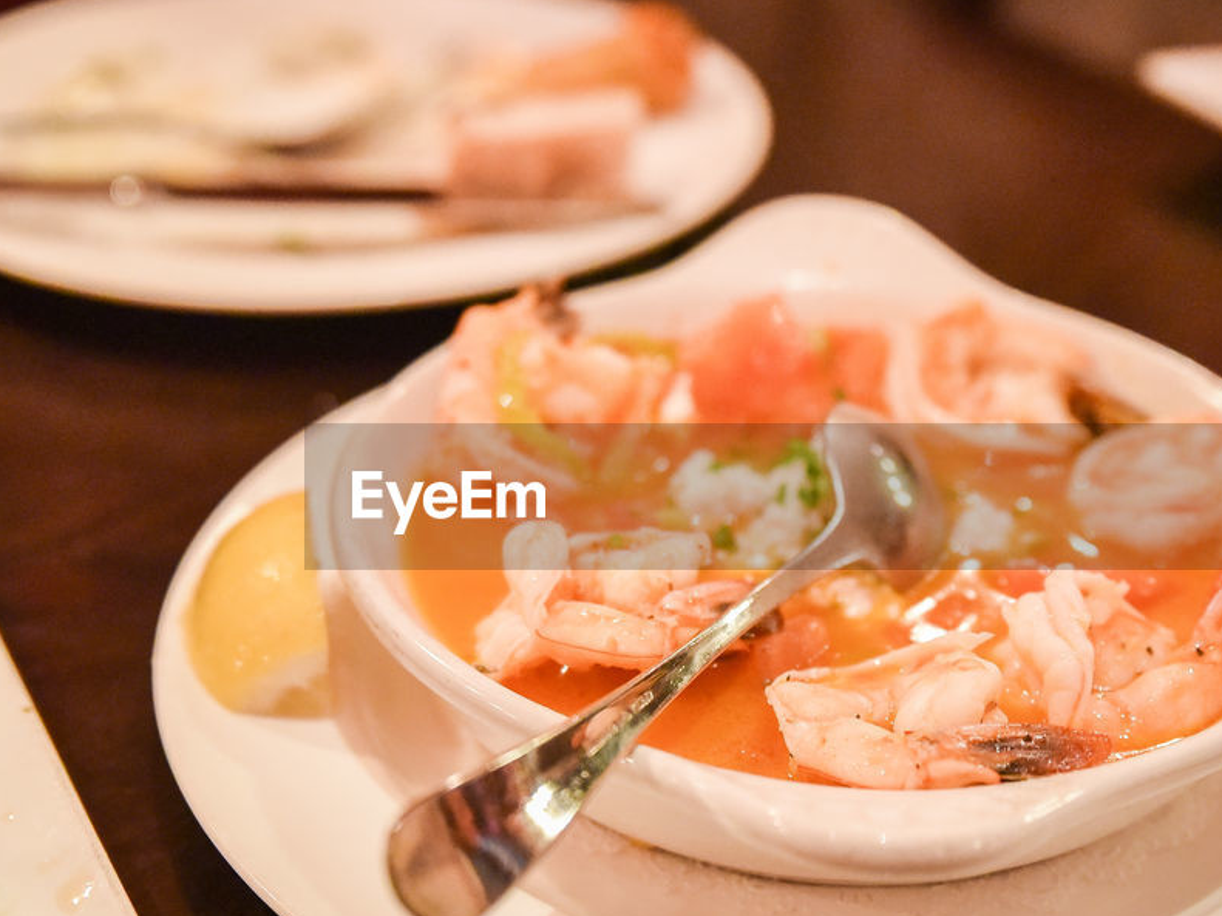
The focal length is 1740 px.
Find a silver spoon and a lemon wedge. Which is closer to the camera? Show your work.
Silver spoon: at (578, 753), depth ≈ 26.7 cm
Lemon wedge: at (261, 617), depth ≈ 32.4 cm
Comparison: 26.7 < 32.4
Answer: silver spoon
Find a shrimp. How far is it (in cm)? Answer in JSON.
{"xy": [916, 720], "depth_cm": 29.2}
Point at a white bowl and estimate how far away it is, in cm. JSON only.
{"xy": [811, 814], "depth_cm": 26.5}
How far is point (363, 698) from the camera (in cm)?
33.1
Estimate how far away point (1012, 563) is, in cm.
35.0
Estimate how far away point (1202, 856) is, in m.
0.299
